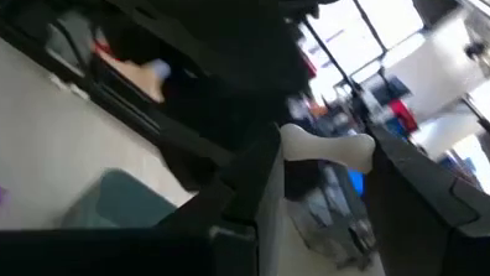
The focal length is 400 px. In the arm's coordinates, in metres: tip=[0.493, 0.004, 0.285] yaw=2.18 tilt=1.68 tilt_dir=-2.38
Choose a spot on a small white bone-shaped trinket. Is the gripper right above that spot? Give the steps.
Small white bone-shaped trinket: at (329, 147)
Spot straight below the gripper: below the picture
Gap right in the picture ~ -0.005 m
Gap up in the picture ~ -0.009 m, ignoring height (the point only appears above the landing spot because of the viewpoint)
Picture right, in the arm's axes = (cos(yaw), sin(yaw)) = (cos(2.18), sin(2.18)) = (-0.572, 0.820)
Picture up, in the arm's axes = (-sin(yaw), cos(yaw)) = (-0.820, -0.572)
Move = gap right * picture right + gap up * picture up = -0.005 * (-0.572, 0.820) + (-0.009) * (-0.820, -0.572) = (0.010, 0.001) m
New position = tip + move = (0.493, 0.004) + (0.010, 0.001) = (0.503, 0.005) m
Distance to move = sqrt(0.010**2 + 0.001**2) = 0.010 m
Lined up (within 0.02 m)? 0.010 < 0.02, so yes
